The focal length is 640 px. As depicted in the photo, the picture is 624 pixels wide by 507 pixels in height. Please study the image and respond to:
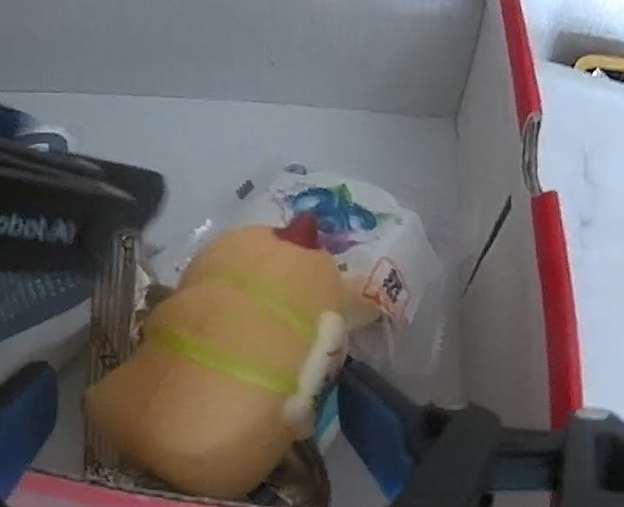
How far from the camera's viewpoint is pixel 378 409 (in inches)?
4.40

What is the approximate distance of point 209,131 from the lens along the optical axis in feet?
1.031

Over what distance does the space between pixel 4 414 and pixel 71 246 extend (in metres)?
0.045

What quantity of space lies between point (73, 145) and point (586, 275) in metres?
0.257

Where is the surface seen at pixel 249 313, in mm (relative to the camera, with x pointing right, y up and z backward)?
(-12, -12, -128)

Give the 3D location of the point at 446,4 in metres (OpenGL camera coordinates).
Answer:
(0.060, 0.104, -0.259)

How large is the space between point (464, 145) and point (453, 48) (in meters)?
0.044

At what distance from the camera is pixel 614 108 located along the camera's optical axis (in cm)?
33.6

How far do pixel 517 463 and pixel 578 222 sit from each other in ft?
0.775

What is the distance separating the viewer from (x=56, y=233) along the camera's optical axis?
4.95 inches

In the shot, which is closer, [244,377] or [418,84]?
[244,377]

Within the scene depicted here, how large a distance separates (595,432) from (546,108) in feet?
0.912

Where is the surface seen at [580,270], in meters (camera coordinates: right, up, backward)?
(0.126, -0.009, -0.286)

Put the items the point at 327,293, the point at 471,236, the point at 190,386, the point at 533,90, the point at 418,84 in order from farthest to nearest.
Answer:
the point at 418,84, the point at 471,236, the point at 533,90, the point at 327,293, the point at 190,386

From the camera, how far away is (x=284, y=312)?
13.1cm

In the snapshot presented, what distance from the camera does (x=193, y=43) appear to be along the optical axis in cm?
29.1

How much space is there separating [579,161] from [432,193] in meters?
0.088

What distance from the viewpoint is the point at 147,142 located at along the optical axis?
12.20 inches

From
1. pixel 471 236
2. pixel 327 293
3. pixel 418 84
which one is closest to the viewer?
pixel 327 293

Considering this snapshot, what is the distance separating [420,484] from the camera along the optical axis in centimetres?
7.6

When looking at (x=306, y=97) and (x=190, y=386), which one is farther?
(x=306, y=97)

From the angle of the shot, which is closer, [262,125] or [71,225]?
[71,225]

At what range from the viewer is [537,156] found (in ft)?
0.617
